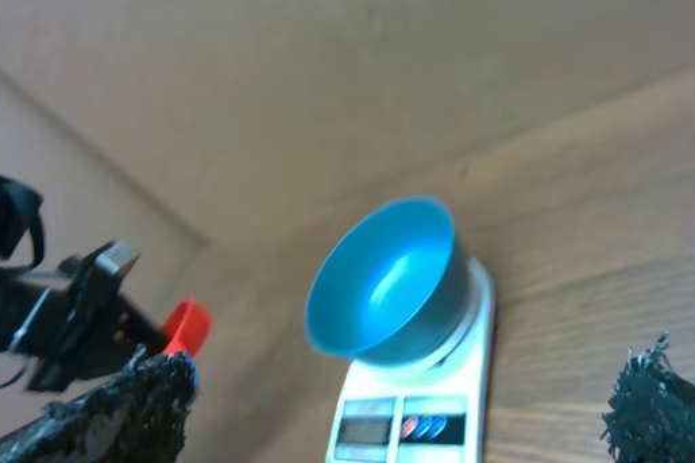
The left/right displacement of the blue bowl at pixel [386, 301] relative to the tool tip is 1.0 inches to the left.
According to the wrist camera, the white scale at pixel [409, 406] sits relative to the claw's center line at 9.4 inches down.
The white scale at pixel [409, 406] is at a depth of 15.0 inches.
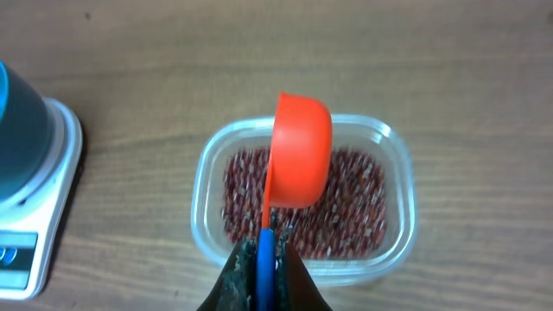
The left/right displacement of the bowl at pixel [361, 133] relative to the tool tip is 2.7 inches to the right.
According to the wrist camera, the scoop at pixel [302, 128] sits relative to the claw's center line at 1.1 inches up.
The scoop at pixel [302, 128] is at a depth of 5.1 inches.
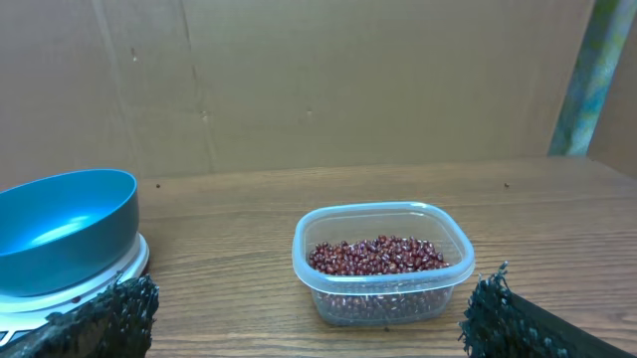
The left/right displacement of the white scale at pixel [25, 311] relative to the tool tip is 10.7 inches to the left.
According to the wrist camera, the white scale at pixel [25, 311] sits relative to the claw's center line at 6.6 inches down.
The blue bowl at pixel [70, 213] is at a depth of 15.8 inches.
